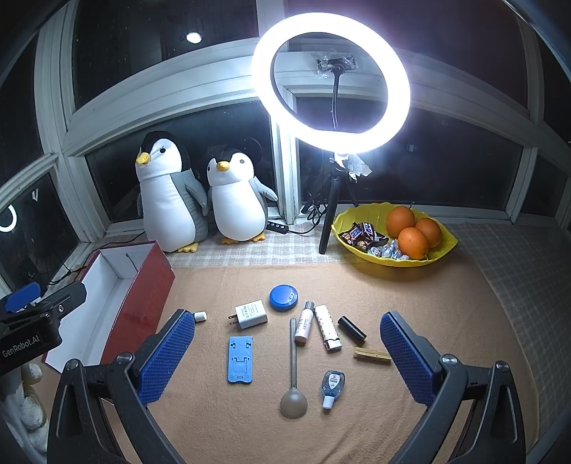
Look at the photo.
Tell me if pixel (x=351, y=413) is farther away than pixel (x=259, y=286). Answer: No.
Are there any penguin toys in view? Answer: Yes, there are.
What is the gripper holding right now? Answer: The gripper is open and isn't holding anything.
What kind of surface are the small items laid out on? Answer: They are on a plain brown surface in front of some windows.
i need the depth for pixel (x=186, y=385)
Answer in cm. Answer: About 26.8 cm.
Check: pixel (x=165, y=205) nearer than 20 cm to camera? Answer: No.
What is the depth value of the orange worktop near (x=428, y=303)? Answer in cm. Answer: About 35.2 cm.
